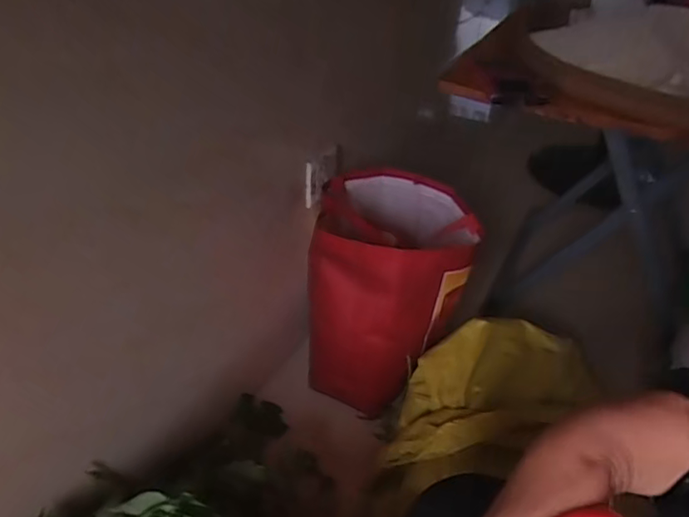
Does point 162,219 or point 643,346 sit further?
point 643,346

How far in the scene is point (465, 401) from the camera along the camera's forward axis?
97.7 cm

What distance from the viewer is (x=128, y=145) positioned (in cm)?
107.2

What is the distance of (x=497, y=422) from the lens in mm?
868

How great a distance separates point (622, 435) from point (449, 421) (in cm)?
60.1

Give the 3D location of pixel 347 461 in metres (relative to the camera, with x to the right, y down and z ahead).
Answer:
(0.006, 0.360, 1.013)

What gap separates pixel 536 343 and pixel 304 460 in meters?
0.504

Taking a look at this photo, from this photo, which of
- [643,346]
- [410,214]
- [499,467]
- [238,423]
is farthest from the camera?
[643,346]

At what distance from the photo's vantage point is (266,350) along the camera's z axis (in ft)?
4.185

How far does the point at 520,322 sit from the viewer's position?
1137 mm

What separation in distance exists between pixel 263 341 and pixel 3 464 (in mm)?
657

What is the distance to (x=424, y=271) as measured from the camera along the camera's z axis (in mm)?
1000

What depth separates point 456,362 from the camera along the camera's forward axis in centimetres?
105.5

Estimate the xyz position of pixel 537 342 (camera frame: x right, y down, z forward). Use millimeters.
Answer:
(382, 165, 1131)

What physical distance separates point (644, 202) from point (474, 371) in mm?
556

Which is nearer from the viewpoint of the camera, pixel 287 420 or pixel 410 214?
pixel 287 420

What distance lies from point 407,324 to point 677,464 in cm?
75.5

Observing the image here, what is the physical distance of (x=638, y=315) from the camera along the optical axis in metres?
1.546

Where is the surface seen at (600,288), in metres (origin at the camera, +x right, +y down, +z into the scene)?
(0.667, 0.077, 1.488)

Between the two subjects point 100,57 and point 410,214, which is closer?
point 100,57

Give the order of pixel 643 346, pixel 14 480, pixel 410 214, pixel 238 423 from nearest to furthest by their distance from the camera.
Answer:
pixel 14 480 < pixel 238 423 < pixel 410 214 < pixel 643 346

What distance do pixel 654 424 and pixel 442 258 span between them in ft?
2.170

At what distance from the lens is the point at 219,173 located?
1.077 m
